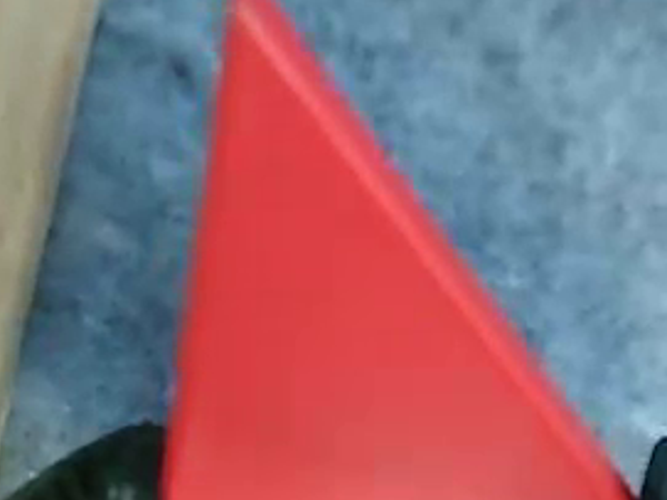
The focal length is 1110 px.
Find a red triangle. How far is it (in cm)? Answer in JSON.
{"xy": [385, 481], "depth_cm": 10.3}
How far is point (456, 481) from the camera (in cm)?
10.3
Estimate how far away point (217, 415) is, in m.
0.100
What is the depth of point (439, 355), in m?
0.096
